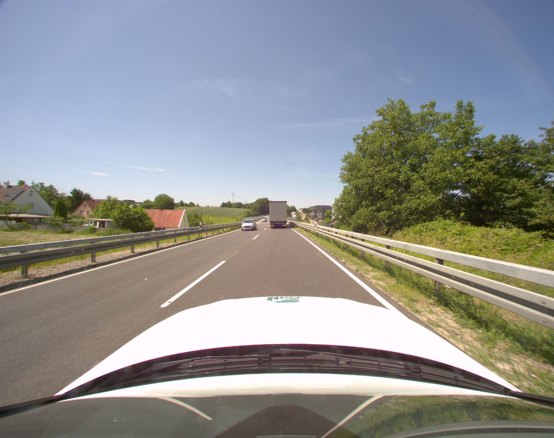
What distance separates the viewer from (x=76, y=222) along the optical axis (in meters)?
46.3

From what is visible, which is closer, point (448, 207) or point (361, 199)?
point (448, 207)

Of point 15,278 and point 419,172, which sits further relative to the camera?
point 419,172

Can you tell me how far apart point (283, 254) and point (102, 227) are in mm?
40438

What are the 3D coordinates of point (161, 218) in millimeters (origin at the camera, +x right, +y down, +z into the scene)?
(-39067, 224, 67534)

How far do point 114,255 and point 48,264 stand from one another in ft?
6.78

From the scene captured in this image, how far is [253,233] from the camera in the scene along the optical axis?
2104 centimetres

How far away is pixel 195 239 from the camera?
15773 millimetres

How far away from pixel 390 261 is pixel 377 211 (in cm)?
1392

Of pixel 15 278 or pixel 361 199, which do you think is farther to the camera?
pixel 361 199

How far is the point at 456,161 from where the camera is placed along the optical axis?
13.7m

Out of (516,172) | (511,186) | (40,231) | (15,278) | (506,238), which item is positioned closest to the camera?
(15,278)

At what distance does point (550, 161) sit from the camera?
35.1 ft

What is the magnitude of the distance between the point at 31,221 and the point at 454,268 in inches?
2137

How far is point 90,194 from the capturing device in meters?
76.2

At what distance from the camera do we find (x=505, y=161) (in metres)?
14.6

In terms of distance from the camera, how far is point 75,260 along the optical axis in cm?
826

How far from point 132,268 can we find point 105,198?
44383mm

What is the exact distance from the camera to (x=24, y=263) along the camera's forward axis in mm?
5336

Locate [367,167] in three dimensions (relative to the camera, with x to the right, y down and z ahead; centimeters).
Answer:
(680, -388, 1625)

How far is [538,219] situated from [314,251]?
11.1 metres

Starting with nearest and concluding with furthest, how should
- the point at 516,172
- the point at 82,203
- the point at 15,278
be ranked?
the point at 15,278 → the point at 516,172 → the point at 82,203

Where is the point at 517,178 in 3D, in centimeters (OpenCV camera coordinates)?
(1624, -269, 1423)
